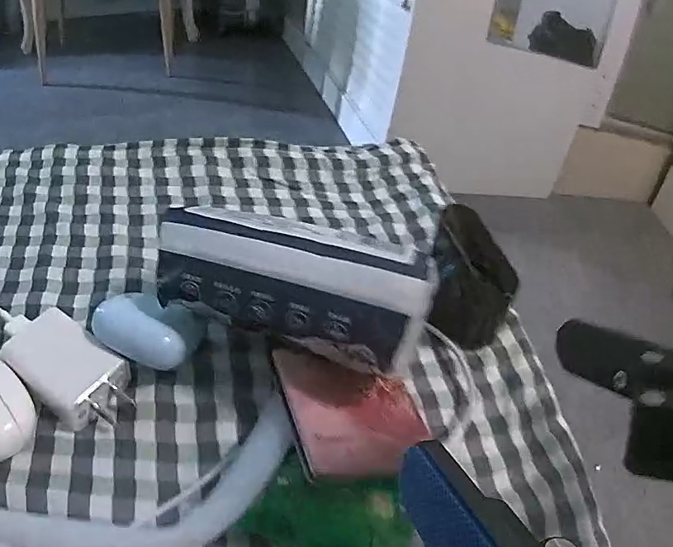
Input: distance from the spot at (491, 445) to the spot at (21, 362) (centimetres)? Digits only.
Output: 22.9
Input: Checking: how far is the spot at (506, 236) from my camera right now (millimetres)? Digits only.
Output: 1277
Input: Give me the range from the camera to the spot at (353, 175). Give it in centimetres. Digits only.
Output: 37.5
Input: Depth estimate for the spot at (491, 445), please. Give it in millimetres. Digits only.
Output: 237
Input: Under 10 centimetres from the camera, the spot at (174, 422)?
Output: no
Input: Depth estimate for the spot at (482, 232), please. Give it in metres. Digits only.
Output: 0.282
